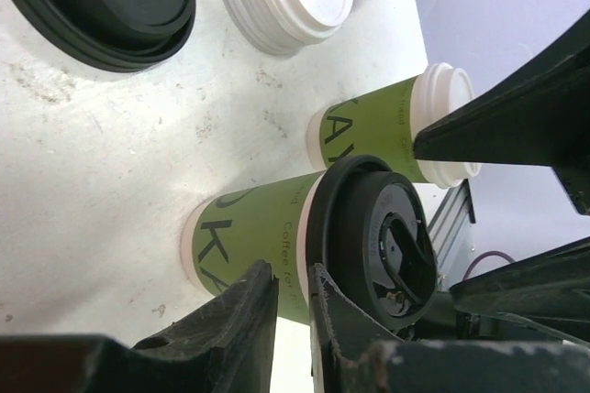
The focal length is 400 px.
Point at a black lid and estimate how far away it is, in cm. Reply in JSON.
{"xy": [120, 34], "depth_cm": 17.7}
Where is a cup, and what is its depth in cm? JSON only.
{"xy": [374, 124], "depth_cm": 28.4}
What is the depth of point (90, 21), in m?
0.17
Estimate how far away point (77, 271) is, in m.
0.18
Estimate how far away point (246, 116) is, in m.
0.28
